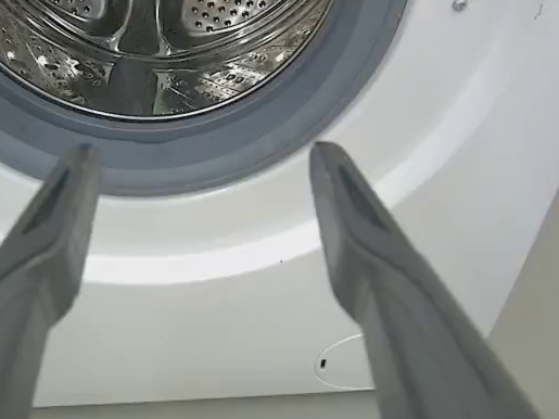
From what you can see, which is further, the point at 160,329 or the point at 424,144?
the point at 160,329

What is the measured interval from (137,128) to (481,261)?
30.7 cm

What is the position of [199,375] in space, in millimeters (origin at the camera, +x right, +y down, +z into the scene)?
(-83, 165, 556)

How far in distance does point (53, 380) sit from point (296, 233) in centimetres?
29.7

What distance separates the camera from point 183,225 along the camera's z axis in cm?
43.0

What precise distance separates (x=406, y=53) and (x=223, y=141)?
0.14 m

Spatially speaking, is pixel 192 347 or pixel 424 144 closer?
pixel 424 144

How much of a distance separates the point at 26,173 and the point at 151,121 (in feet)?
0.38

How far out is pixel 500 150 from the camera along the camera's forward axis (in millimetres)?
385

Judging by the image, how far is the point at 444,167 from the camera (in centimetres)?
38.9

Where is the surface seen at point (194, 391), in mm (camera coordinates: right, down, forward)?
(-90, 188, 579)

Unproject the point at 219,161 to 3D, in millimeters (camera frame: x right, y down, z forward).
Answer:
(-44, -35, 387)

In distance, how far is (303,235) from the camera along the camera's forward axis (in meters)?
0.44

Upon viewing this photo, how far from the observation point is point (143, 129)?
0.44 metres

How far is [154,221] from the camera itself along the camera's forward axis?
1.394 feet

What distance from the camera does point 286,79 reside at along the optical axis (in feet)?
1.29

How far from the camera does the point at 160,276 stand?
445 mm

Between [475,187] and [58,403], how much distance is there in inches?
18.45

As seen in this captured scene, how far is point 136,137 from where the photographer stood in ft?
1.41

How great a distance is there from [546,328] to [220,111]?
20.23 inches
